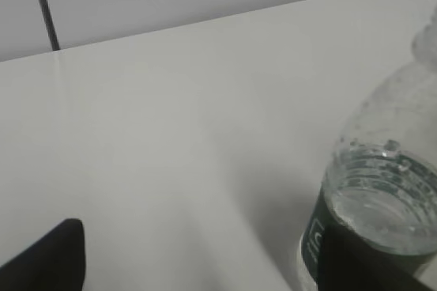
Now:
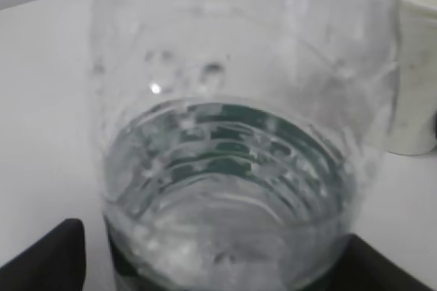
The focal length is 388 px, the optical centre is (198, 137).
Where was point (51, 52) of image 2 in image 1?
[260, 61]
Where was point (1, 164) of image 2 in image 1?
[225, 139]
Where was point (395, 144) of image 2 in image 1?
out of view
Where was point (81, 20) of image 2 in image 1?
[285, 36]
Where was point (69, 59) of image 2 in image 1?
[272, 70]
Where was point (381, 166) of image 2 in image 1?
out of view
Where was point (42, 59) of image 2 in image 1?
[254, 66]
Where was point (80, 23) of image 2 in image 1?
[284, 39]
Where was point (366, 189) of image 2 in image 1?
out of view
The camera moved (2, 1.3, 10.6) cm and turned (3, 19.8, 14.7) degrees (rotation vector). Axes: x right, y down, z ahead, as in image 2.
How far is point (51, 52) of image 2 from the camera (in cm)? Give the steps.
In image 1: (260, 61)
Lens distortion: small
Corrected for the turn = (260, 61) rotated by (-3, -19.8, -14.7) degrees = (107, 85)
Parallax in x = 107 - 51 = 56 px
Pixels from centre = 107 - 198 = -91 px
Depth = (focal length * move right - pixels from centre * move ahead) / parallax = (388 * 2 - (-91) * 10.6) / 56 = (776 - (-964.6)) / 56 = 1740.6 / 56 = 31.1 cm
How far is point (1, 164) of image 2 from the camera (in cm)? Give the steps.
In image 1: (225, 139)
Lens distortion: small
Corrected for the turn = (225, 139) rotated by (-3, -19.8, -14.7) degrees = (92, 170)
Parallax in x = 92 - 1 = 91 px
Pixels from centre = 92 - 198 = -106 px
Depth = (focal length * move right - pixels from centre * move ahead) / parallax = (388 * 2 - (-106) * 10.6) / 91 = (776 - (-1123.6)) / 91 = 1899.6 / 91 = 20.9 cm
